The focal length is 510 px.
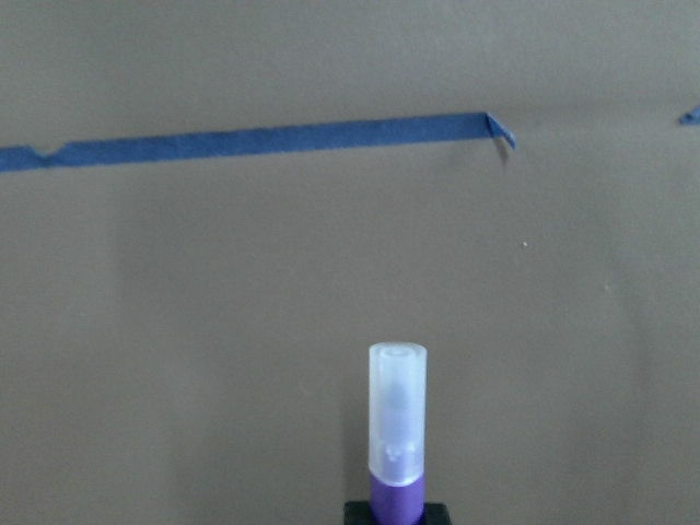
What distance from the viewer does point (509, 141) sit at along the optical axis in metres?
0.193

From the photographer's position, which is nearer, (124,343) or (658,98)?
(658,98)

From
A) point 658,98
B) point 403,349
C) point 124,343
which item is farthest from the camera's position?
point 124,343

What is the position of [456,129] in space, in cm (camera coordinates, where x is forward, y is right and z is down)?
(19.4, 4.0, -5.0)

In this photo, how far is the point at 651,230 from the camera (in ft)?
0.632

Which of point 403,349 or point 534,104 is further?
point 534,104

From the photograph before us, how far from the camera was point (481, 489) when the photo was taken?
0.670 ft

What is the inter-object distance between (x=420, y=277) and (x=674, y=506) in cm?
13.7

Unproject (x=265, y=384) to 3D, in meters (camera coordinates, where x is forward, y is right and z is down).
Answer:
(0.207, -0.035, 0.051)

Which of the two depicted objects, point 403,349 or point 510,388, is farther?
point 510,388

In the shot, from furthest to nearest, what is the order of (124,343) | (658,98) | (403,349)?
1. (124,343)
2. (658,98)
3. (403,349)

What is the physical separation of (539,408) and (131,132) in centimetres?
19.6

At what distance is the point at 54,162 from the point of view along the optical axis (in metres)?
0.205

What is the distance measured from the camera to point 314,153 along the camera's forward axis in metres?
0.198

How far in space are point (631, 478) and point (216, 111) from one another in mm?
220

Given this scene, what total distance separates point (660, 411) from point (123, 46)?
0.256 metres

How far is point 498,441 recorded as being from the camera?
20.2 cm

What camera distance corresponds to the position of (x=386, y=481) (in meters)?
0.129

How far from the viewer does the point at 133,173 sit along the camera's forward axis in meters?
0.204

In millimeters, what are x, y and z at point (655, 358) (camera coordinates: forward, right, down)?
(196, 118, 38)

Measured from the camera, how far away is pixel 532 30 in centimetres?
18.9

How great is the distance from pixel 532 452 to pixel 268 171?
0.154 metres

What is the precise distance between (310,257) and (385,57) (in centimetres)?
8.2
